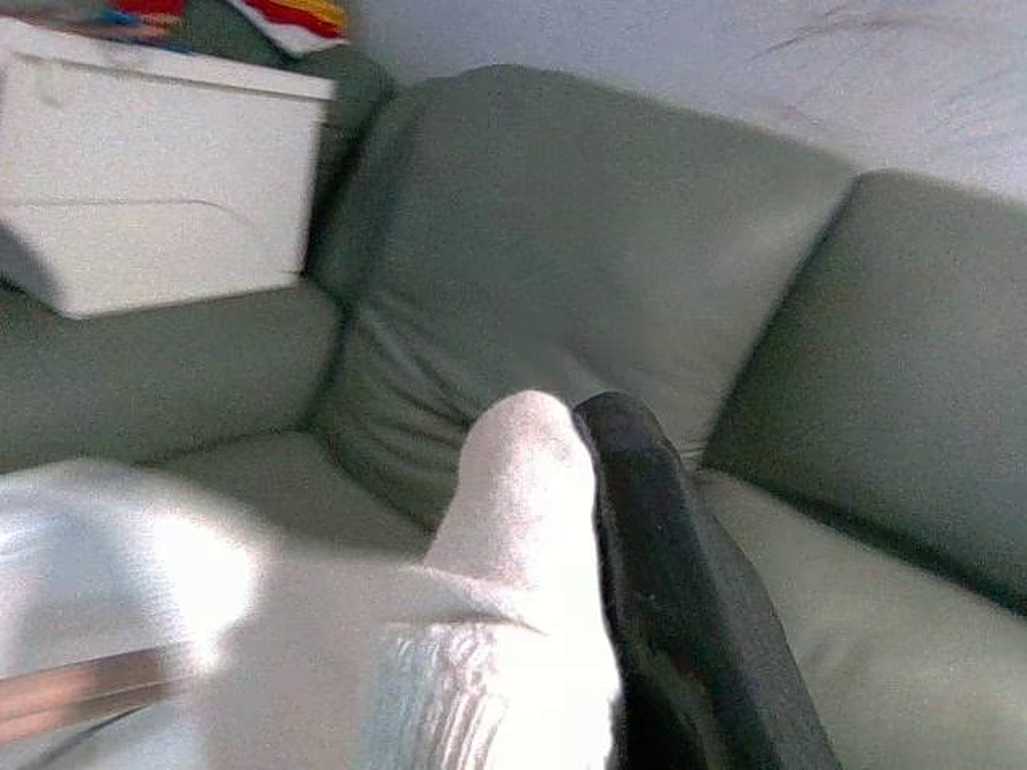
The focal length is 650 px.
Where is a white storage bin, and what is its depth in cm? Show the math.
Position in the image: (158, 167)
Endpoints: (123, 309), (167, 51)
Apparent size = √((167 - 123)² + (309 - 51)²) = 262 px
Actual size ≈ 28.5 cm
Distance from the camera = focal length · actual size / apparent size = 650 · 28.5 / 262 = 70.7 cm
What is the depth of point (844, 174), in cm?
69.7
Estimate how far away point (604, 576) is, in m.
0.065
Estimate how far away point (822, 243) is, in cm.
67.9
